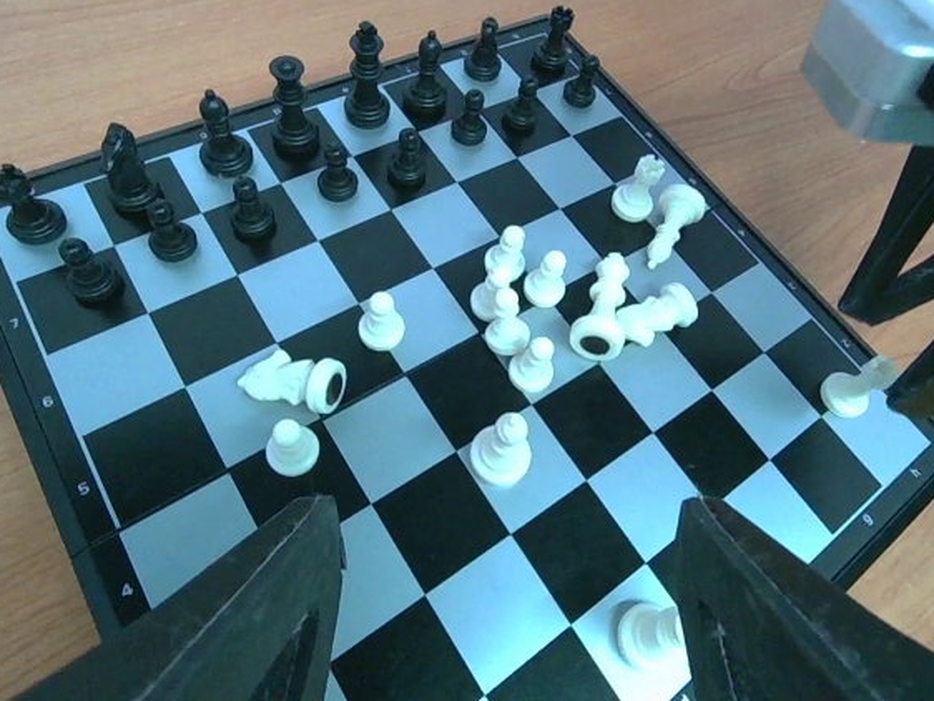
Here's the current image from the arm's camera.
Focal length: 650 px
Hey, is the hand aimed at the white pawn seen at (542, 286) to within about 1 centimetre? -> No
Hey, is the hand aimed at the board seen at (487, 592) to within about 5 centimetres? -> No
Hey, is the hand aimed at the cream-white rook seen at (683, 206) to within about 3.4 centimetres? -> No
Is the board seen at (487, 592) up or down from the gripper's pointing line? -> Down
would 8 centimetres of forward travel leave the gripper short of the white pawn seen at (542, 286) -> Yes
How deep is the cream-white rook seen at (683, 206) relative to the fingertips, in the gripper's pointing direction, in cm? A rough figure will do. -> 19 centimetres
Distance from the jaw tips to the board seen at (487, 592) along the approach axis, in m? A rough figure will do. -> 0.07 metres
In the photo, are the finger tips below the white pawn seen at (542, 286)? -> Yes
